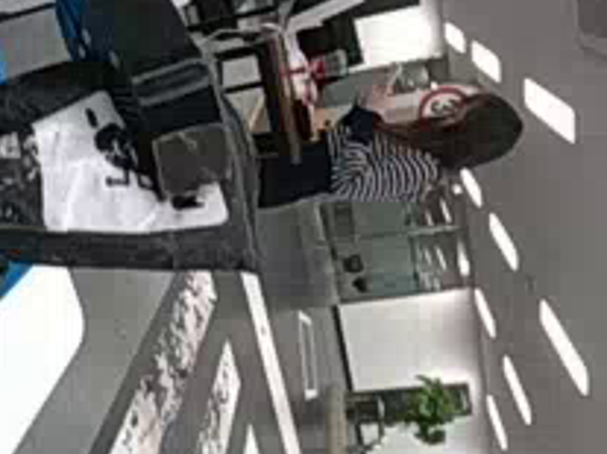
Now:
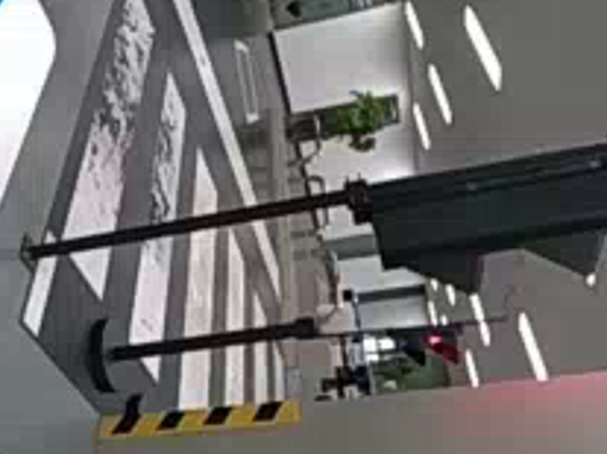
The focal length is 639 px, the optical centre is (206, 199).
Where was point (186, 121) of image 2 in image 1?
[239, 394]
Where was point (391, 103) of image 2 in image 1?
[462, 393]
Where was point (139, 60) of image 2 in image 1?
[196, 326]
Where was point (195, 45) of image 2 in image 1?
[256, 313]
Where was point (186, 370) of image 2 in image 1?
out of view
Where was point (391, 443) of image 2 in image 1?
out of view
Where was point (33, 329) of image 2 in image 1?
out of view
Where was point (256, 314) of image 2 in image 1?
out of view
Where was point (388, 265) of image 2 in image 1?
out of view
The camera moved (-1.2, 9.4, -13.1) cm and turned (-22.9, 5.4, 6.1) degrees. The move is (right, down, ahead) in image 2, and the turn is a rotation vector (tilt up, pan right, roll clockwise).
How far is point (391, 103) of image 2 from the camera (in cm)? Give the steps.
Same point in image 1: (462, 393)
Lens distortion: small
With the camera's turn undone = (462, 393) rotated by (22.9, -5.4, -6.1) degrees = (392, 107)
Disparity in y = 107 - 103 = 4 px, too small to triangulate
Estimated depth ~ 671.2 cm
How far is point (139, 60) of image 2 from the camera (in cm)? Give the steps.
Same point in image 1: (196, 326)
Lens distortion: small
With the camera's turn undone = (196, 326) rotated by (22.9, -5.4, -6.1) degrees = (135, 71)
Disparity in y = 71 - 60 = 11 px
Pixels from centre = 71 - 199 = -128 px
Depth = (focal length * move down - pixels from centre * move ahead) / disparity = (639 * 9.4 - (-128) * (-13.1)) / 11 = (6006.6 - 1676.8) / 11 = 4329.8 / 11 = 393.6 cm
